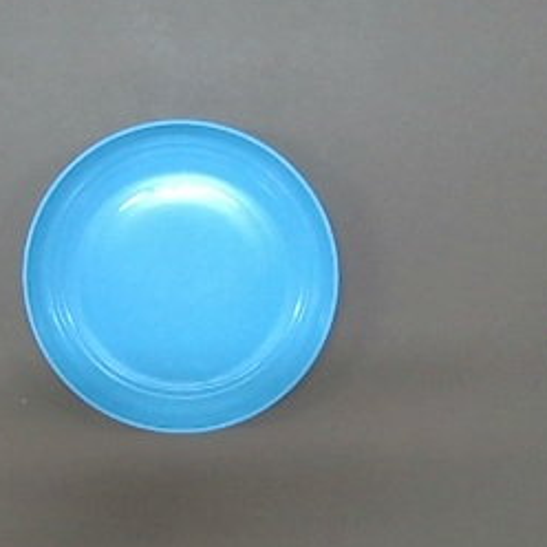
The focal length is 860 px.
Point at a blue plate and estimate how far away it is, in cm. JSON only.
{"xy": [181, 252], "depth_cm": 55.1}
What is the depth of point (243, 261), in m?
0.551
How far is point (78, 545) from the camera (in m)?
0.583
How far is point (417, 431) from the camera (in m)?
0.574
